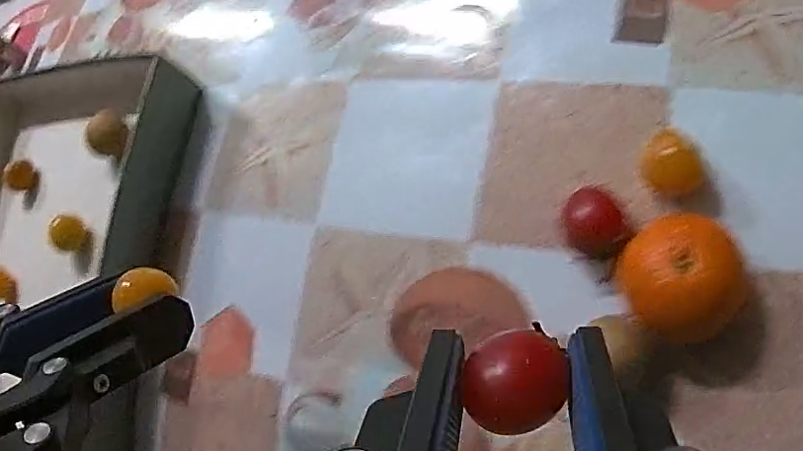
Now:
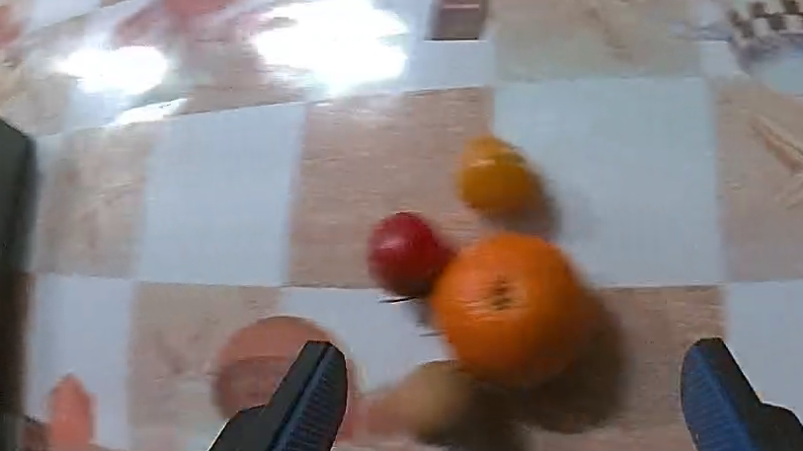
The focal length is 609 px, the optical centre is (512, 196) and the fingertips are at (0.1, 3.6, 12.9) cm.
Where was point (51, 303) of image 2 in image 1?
[218, 240]
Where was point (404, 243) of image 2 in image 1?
[594, 212]
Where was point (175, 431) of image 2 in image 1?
[343, 365]
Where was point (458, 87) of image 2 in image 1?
[639, 84]
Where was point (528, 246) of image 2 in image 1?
[703, 225]
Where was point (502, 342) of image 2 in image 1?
[678, 301]
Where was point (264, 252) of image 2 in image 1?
[452, 210]
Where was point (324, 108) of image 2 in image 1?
[514, 88]
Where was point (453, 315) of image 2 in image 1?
[637, 276]
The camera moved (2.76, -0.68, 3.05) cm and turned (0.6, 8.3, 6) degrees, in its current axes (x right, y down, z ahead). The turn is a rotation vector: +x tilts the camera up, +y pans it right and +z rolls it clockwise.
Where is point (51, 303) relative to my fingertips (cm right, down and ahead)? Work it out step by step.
Same point in image 1: (218, 240)
Lens distortion: too large to triangulate
Estimated depth ≈ 19.4 cm
Right of the camera ≈ -18.9 cm
Down from the camera ≈ 4.4 cm
Offset = (right, down, depth) - fingertips = (-18.9, 4.4, 19.4) - (0.1, 3.6, 12.9) = (-19.0, 0.8, 6.5) cm
Between the fingers? no
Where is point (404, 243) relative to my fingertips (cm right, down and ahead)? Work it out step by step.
Same point in image 1: (594, 212)
Lens distortion: small
With the camera's turn undone = (594, 212) rotated by (-0.6, -8.3, -6) degrees = (507, 214)
Shift in x = 507 - 404 = 103 px
Pixels from centre = 507 - 512 = -5 px
Depth = (focal length · move right - pixels from centre · move ahead) / shift = (609 · 2.76 - (-5) · 3.05) / 103 = (1680.84 - (-15.25)) / 103 = 1696.09 / 103 = 16.5 cm
Right of the camera = (x - centre x) · depth / focal length = (404 - 512) · 16.5 / 609 = -2.9 cm
Down from the camera = (y - centre y) · depth / focal length = (243 - 196) · 16.5 / 609 = 1.3 cm
Offset = (right, down, depth) - fingertips = (-2.9, 1.3, 16.5) - (0.1, 3.6, 12.9) = (-3.0, -2.3, 3.6) cm
Between the fingers? no
